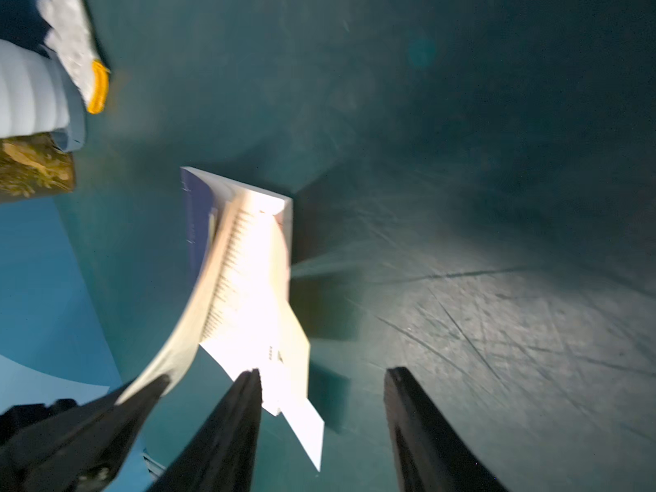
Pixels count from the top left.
Prompt: The spot at pixel column 84, row 391: more than 25 cm from the lens or not?
Response: yep

Prompt: Find which of the spot at pixel column 436, row 194 and the spot at pixel column 491, row 83 lies farther from the camera.
Response: spot at pixel column 436, row 194

Prompt: Of the spot at pixel column 135, row 422 and the spot at pixel column 76, row 88, is the latter farther from the camera?
Response: yep

Prompt: How far is the spot at pixel column 3, row 115 from me, looking through this camera in cm? Digits only.
Response: 31.9

